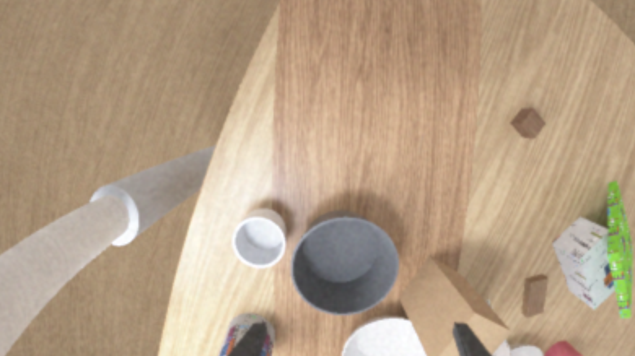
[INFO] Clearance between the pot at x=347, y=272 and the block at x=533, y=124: 244mm
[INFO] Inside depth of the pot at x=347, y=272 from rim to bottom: 68mm
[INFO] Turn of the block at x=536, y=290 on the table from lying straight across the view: 82°
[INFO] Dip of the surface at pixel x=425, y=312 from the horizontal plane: 90°
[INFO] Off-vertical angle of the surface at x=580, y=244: 1°
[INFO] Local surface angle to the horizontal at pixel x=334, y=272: 2°
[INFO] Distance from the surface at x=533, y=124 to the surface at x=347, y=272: 340mm
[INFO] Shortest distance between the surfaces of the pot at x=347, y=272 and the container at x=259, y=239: 13mm
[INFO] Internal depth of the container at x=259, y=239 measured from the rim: 49mm
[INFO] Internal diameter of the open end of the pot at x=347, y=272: 127mm
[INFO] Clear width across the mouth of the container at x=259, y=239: 61mm
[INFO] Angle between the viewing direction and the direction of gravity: 10°
